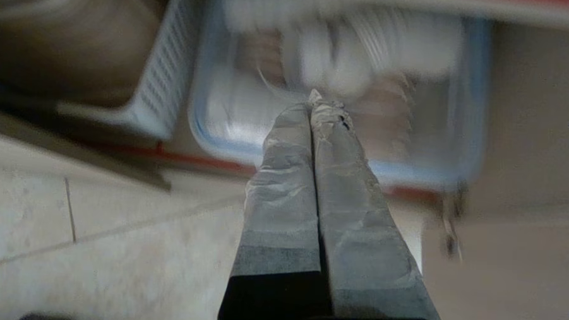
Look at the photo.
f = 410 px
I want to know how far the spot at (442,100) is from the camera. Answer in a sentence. The camera is 46.8 centimeters from the spot at (442,100).
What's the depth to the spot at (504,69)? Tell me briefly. 42.3 centimeters.
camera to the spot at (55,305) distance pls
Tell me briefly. Somewhere near 68.0 centimeters.
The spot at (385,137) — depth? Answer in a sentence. I'd say 42.7 centimeters.
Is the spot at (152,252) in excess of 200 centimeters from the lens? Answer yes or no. No
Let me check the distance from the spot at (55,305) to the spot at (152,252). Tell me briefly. ~18.0 centimeters
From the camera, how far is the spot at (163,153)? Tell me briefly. Around 64.5 centimeters.
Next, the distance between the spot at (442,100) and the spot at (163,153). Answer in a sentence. I get 41.8 centimeters.
